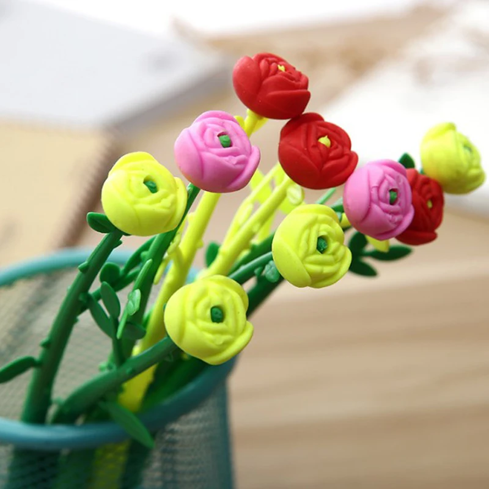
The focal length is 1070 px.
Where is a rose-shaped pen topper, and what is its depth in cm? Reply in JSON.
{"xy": [209, 319], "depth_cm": 27.2}
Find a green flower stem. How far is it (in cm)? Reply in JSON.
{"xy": [63, 332], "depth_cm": 33.5}
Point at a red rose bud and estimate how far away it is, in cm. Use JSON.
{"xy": [316, 152], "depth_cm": 28.7}
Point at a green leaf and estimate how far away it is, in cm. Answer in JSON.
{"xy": [128, 422], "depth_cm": 33.4}
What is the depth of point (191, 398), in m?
0.349
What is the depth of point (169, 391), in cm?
36.0
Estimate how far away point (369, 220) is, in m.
0.285
